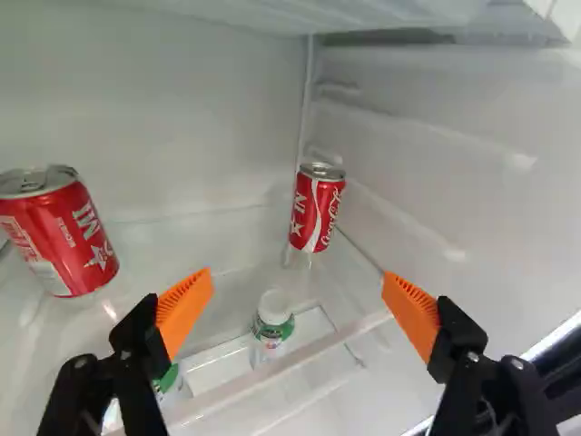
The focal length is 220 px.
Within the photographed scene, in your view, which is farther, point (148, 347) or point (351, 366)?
point (351, 366)

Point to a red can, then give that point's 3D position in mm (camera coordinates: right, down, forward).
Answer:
(317,209), at (20, -20, 240)

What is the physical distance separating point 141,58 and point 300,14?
0.178 meters

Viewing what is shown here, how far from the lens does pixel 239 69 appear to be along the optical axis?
265 millimetres

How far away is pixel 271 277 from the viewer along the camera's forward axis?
439 mm

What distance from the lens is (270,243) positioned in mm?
430

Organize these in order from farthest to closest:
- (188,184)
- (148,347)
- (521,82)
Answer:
(188,184) → (521,82) → (148,347)

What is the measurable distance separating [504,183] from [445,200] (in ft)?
0.139

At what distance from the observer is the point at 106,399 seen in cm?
9.9

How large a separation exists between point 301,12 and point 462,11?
10.0cm

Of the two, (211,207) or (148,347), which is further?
(211,207)

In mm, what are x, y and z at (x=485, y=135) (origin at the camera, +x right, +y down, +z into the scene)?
(138, -68, 158)

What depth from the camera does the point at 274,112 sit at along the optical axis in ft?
1.017

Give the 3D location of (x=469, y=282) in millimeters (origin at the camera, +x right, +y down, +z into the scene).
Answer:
(149, 48, 187)

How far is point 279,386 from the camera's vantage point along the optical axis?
12.80 inches

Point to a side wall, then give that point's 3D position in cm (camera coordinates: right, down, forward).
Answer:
(473, 181), at (13.8, -3.6, 17.0)

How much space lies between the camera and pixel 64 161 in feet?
0.755

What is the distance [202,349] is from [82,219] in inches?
9.92

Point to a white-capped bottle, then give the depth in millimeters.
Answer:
[273,318], 240 millimeters

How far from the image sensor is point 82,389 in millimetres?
87
